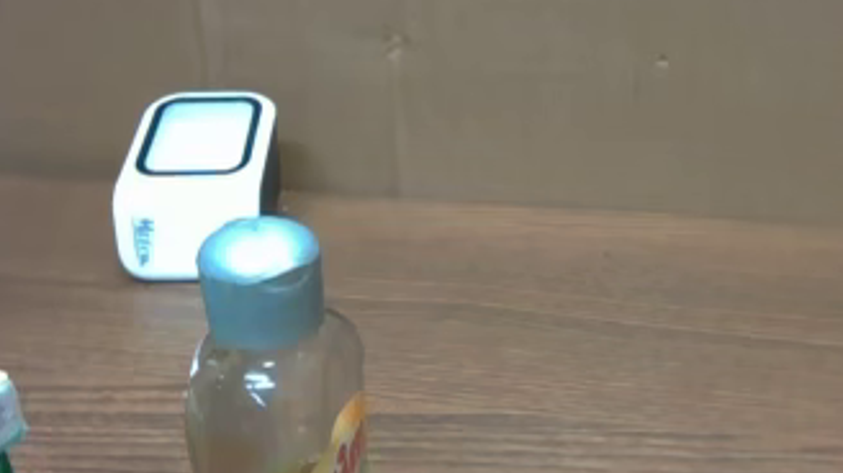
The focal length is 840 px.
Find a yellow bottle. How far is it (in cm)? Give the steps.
Pixel: (273, 402)
Opposite edges: (192, 469), (366, 452)
Apparent size = √((366 − 192)² + (469 − 452)²) = 175 px
Real size ≈ 4.7 cm
Depth = focal length × real size / apparent size = 840 × 4.7 / 175 = 22.6 cm
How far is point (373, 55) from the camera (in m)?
0.611
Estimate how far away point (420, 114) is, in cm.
62.5
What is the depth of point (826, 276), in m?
0.538
